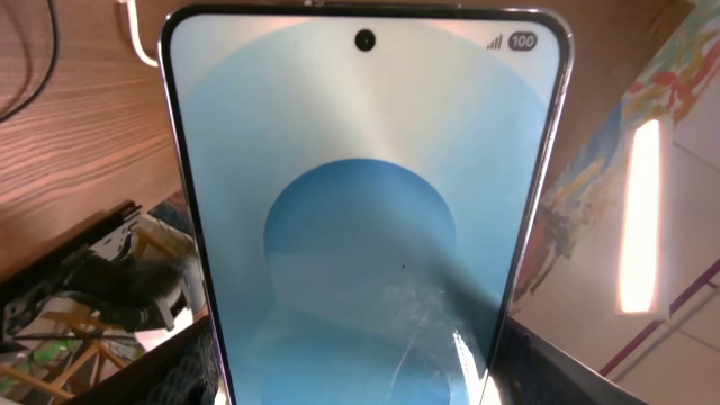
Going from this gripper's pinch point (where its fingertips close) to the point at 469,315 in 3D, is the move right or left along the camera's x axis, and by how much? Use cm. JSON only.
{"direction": "right", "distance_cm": 2.8}

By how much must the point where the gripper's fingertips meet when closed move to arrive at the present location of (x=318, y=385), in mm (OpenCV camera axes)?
(-10, 15, 3)

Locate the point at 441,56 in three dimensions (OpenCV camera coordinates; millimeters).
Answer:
(15, -26, 65)

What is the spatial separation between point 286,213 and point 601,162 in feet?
9.45

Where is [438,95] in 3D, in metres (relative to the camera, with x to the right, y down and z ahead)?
(0.014, -0.020, 0.068)

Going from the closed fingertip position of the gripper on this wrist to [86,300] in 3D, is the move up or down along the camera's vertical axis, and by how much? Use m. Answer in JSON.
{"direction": "down", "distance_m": 0.092}

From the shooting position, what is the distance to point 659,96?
2127 mm

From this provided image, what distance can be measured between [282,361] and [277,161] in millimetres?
55

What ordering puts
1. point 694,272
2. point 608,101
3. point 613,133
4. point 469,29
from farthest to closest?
point 613,133 → point 694,272 → point 608,101 → point 469,29

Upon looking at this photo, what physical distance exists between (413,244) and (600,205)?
2831 mm

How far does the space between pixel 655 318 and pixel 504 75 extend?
8.296 ft

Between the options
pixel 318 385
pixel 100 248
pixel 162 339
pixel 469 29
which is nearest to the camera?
pixel 469 29

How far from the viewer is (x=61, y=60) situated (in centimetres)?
33.5

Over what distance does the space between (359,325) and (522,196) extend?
0.05m

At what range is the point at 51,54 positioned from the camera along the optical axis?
322 millimetres

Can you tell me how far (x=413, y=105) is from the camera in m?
0.07

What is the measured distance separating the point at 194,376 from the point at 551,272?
3.11 metres

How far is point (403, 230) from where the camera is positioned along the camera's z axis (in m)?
0.08

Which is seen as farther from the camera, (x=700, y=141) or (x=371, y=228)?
(x=700, y=141)

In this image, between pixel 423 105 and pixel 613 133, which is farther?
pixel 613 133

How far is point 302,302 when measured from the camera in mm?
87

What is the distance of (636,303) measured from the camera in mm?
1974

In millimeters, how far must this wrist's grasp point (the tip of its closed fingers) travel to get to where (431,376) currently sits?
24

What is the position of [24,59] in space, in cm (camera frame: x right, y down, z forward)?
(-28.0, -12.0, 30.1)

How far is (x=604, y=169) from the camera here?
239.9cm

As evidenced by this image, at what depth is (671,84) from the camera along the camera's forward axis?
209.8 centimetres

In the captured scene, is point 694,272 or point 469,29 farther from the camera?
point 694,272
